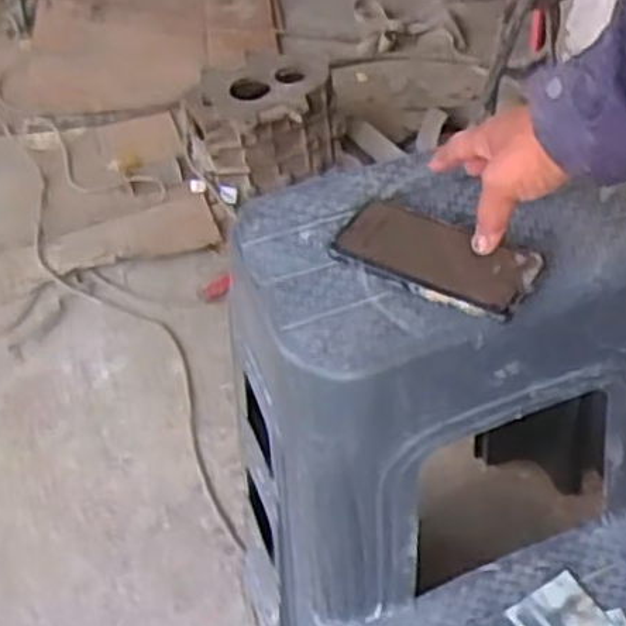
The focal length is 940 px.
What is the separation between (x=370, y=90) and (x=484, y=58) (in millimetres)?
272

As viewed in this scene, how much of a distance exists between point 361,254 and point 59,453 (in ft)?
2.814

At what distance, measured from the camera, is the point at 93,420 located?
1.523 m

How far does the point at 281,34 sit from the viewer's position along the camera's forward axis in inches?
89.31

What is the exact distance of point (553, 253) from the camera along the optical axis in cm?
72.0

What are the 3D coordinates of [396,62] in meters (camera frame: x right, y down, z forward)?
(0.192, -0.567, 2.100)

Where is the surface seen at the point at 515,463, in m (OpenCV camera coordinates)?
(0.287, 0.212, 1.305)

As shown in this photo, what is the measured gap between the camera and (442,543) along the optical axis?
130.3 centimetres

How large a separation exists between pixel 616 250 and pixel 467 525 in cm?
67.8

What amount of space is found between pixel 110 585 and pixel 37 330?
1.692 feet

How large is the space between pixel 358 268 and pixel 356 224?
0.046m

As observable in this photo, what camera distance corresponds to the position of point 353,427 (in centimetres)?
71.0

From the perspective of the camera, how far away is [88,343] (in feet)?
5.318

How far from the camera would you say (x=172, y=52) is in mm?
2303

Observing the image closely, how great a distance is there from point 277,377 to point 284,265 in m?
0.088

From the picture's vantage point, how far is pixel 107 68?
2.166 meters

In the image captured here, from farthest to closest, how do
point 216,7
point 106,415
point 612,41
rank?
point 216,7 > point 106,415 > point 612,41

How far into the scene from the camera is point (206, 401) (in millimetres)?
1492

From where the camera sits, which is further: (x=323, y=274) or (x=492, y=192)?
(x=323, y=274)

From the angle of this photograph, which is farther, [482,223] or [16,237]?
[16,237]

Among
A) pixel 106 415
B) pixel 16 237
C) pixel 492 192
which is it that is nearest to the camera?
pixel 492 192

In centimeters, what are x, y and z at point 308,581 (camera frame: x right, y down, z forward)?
(-0.2, 24.8, 87.9)

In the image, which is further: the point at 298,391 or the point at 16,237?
the point at 16,237
